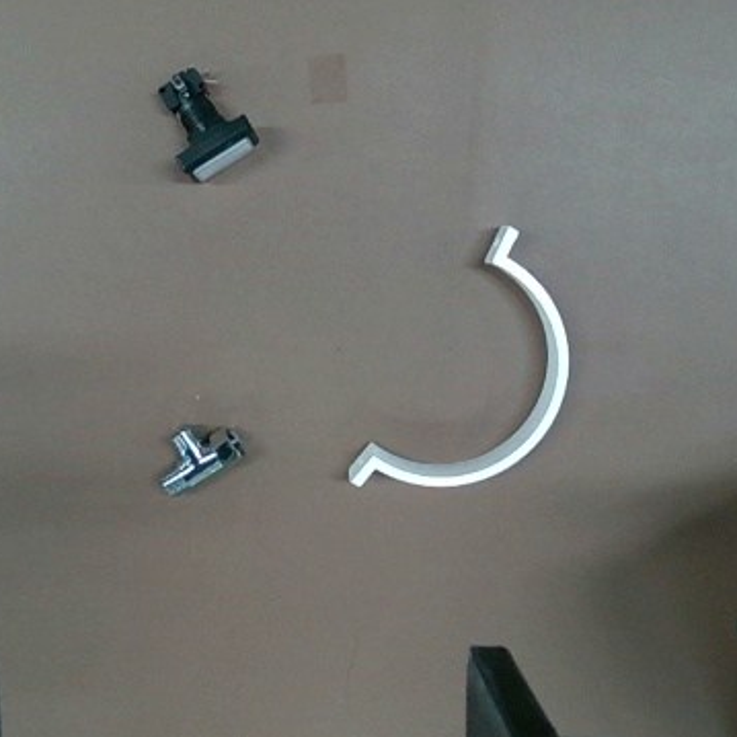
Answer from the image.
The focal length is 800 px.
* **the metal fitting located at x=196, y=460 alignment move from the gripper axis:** left 2.0 inches, then down 1.3 inches
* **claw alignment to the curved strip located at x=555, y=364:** right 7.2 inches, then up 1.3 inches
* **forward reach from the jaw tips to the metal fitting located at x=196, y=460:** 14.3 inches
